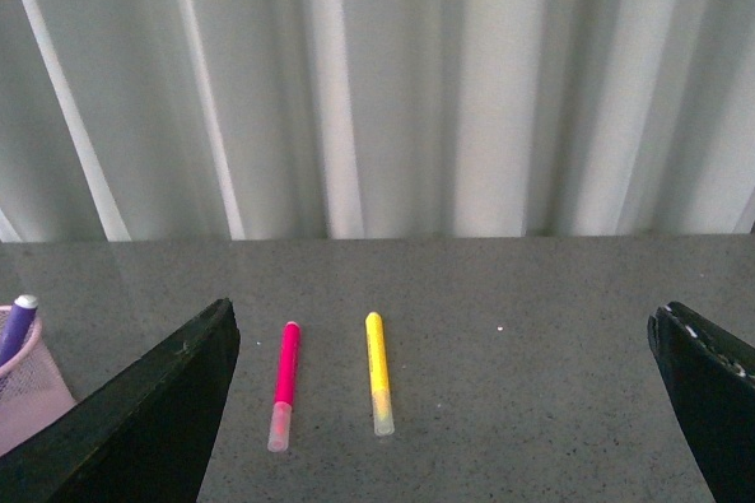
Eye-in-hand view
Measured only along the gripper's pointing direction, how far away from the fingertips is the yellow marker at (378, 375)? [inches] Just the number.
9.2
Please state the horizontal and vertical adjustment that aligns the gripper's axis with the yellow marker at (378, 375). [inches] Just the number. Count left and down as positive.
0.9, 11.1
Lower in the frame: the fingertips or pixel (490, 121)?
the fingertips
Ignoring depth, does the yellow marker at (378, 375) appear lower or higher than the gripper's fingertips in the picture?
lower
